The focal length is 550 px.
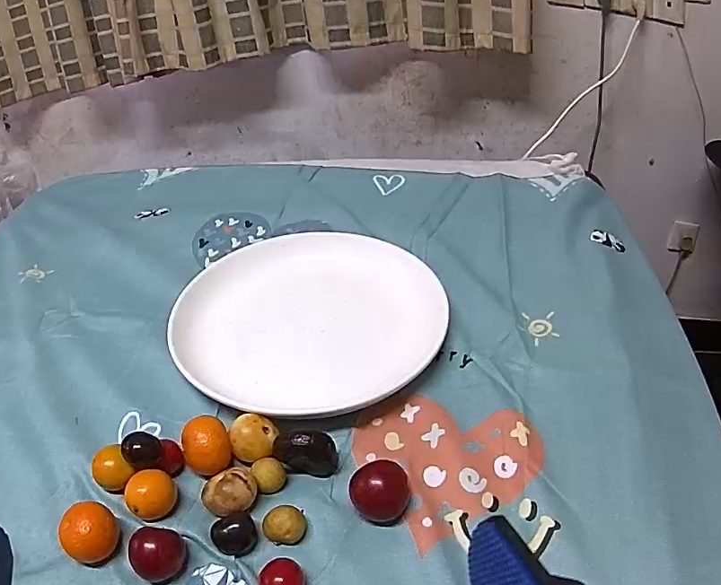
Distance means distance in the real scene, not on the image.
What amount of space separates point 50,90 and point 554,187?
115.6cm

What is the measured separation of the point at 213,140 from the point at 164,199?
59.6 cm

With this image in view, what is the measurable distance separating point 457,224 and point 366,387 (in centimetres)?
27.6

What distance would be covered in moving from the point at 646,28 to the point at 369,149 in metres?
0.745

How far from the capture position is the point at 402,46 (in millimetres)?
1136

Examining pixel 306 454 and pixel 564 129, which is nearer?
pixel 306 454

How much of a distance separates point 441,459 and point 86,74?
3.585 ft

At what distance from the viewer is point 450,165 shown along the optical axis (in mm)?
795

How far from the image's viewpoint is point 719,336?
1482mm

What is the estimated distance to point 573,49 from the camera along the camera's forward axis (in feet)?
3.602

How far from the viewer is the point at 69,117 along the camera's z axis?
123.4 cm

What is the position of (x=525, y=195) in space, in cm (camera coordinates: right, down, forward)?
(21.9, -13.0, 69.8)

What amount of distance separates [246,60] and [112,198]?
566 mm

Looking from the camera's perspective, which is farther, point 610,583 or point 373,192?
point 373,192

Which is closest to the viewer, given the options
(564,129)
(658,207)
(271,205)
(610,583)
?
(610,583)

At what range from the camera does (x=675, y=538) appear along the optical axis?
0.328m

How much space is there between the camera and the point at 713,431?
0.405m

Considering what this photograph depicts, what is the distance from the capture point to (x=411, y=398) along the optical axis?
45.2 cm

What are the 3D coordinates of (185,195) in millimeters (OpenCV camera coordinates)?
(-245, -144, 756)

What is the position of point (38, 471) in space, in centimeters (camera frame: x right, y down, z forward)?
(-27.1, 14.9, 39.3)

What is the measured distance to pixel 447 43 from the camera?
97.6cm

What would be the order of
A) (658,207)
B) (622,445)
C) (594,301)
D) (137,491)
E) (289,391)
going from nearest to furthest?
(137,491)
(622,445)
(289,391)
(594,301)
(658,207)

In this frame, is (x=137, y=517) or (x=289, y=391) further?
(x=289, y=391)
